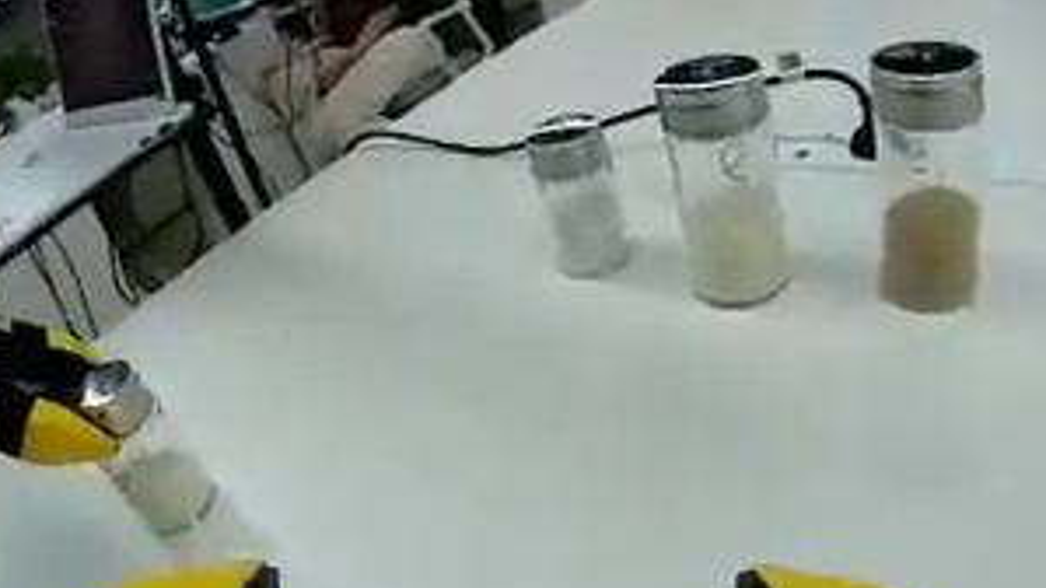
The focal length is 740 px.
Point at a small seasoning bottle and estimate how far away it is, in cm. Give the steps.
Location: (571, 166)
Endpoints: (557, 116), (603, 274)
Apparent size = sqrt((603 - 557)^2 + (274 - 116)^2) = 165 px
Actual size ≈ 9.7 cm
Depth = focal length * actual size / apparent size = 740 * 9.7 / 165 = 43.5 cm
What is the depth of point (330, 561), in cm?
30.3
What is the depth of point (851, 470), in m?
0.262
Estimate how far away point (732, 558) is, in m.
0.247
